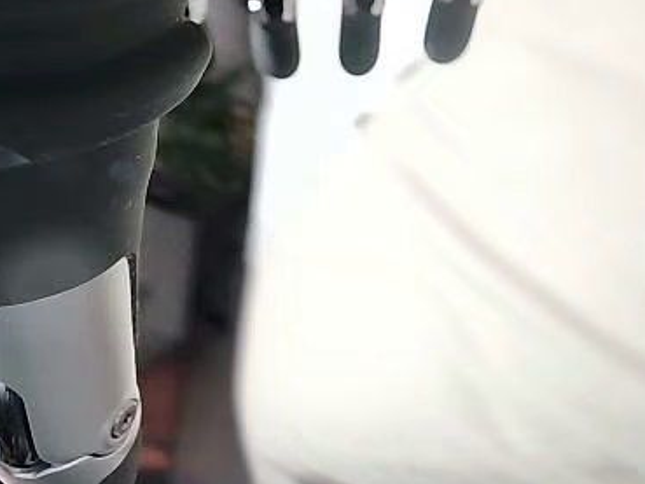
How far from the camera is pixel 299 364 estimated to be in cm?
70.5

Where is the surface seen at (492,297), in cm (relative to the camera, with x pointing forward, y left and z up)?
(45.6, -13.6, -4.3)

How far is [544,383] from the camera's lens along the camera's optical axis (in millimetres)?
423

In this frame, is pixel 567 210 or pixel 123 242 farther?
pixel 567 210

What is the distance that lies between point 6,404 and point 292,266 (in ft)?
2.265

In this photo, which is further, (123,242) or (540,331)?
(540,331)

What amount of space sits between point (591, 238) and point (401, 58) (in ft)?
1.042

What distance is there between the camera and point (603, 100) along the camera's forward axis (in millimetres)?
392

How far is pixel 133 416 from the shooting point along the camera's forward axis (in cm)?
8.5

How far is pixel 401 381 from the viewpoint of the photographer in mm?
546

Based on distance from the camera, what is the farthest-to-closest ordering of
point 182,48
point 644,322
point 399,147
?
point 399,147 > point 644,322 > point 182,48

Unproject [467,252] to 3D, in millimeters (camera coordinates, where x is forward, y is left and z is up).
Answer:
(482, -124, -7)

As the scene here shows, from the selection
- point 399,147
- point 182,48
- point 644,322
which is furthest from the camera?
point 399,147

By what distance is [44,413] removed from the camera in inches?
2.86

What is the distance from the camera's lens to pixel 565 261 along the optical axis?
404 mm

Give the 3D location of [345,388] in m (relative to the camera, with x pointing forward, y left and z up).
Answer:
(0.621, -0.026, -0.159)

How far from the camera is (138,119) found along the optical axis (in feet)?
0.198

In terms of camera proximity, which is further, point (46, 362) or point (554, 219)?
point (554, 219)

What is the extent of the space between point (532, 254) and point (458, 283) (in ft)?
0.253

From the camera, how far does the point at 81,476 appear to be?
0.267ft

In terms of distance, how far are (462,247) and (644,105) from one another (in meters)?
0.173

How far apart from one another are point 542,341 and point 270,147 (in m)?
0.597

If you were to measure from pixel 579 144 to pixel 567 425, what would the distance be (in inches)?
7.90
